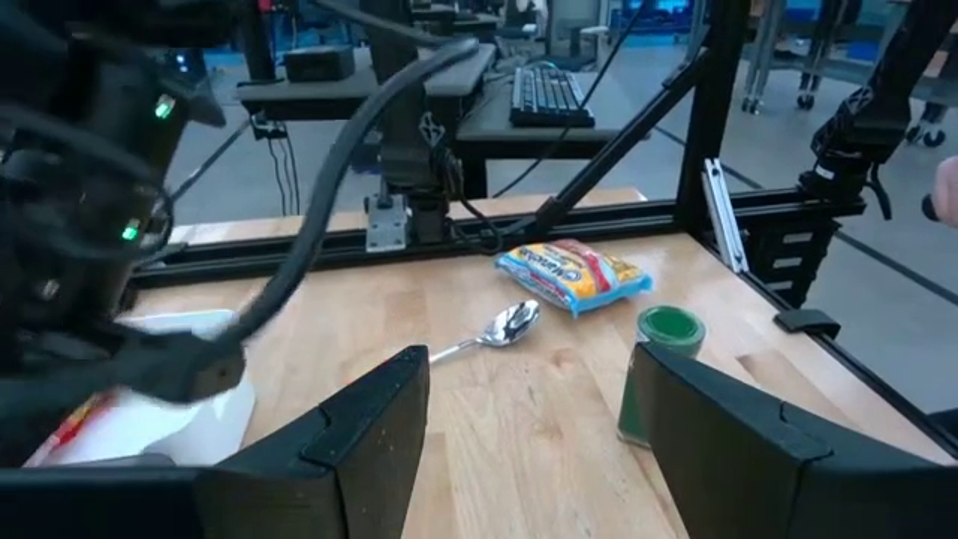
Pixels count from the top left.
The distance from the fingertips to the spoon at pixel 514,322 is 0.37 m.
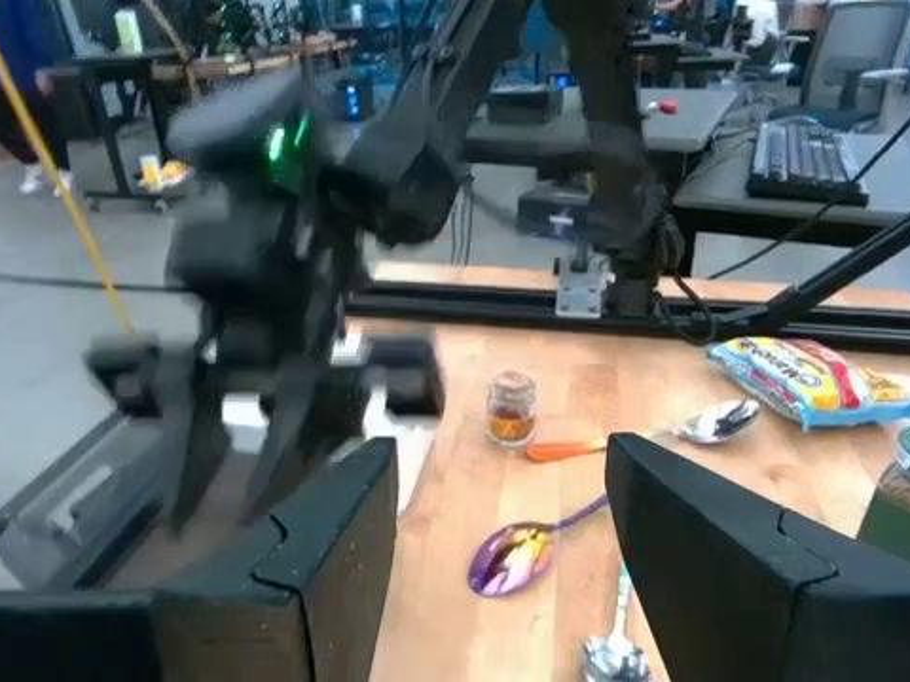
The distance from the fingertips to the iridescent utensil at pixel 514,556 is 0.33 m.
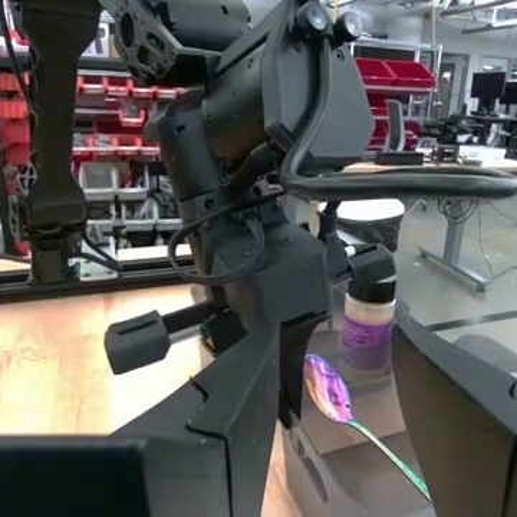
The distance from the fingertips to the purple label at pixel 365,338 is 0.33 m.
